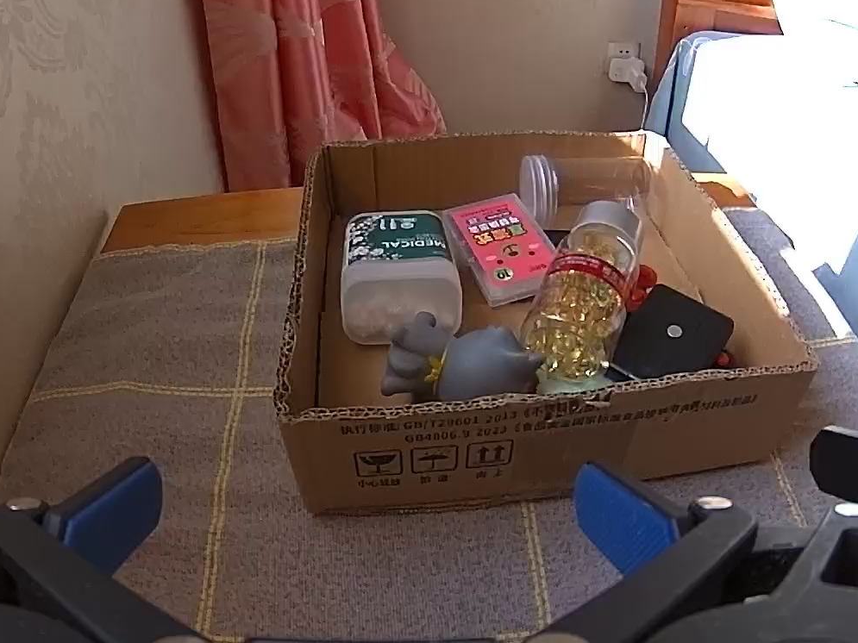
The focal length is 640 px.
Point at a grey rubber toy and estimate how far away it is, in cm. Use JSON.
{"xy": [430, 365], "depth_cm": 30.2}
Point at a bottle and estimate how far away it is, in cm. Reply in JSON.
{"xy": [574, 321], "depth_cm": 29.8}
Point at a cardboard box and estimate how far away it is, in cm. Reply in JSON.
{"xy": [359, 450], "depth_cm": 26.4}
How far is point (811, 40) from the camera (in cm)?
103.0
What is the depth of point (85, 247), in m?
0.492
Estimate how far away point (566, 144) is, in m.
0.436
